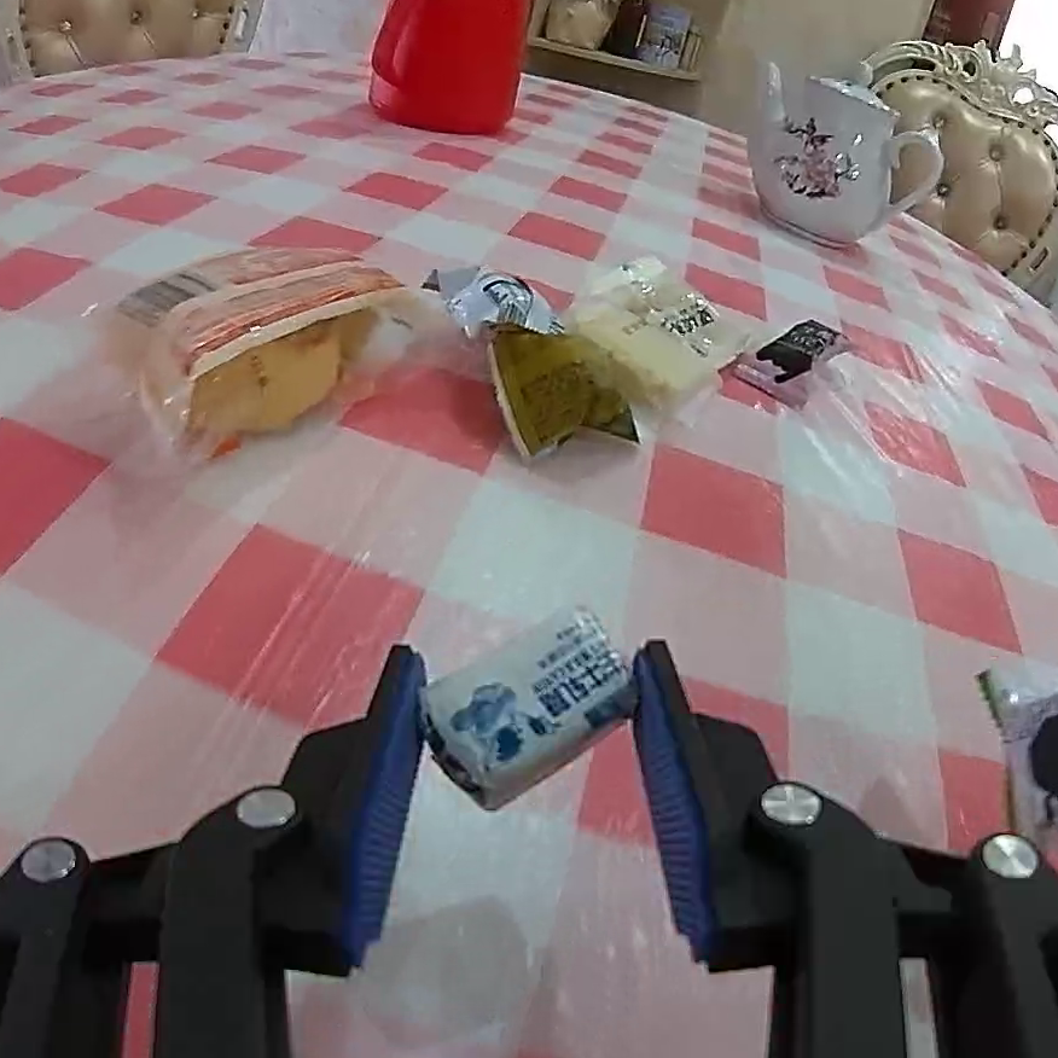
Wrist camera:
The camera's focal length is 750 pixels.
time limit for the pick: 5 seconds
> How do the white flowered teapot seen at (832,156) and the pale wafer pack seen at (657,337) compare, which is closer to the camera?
The pale wafer pack
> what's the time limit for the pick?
5 seconds
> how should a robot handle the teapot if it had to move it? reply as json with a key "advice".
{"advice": "grip it firmly by the handle, keep it upright, avoid knocking the spout or lid, and set it down gently since it looks breakable"}
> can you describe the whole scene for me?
a gripper with blue-lined jaws is at a small wrapped item on a table with a checked cloth. several packaged snacks are scattered further back, with a red jug and a white teapot behind them. tufted chairs and a shelf are visible in the background.
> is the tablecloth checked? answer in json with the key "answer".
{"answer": "yes"}
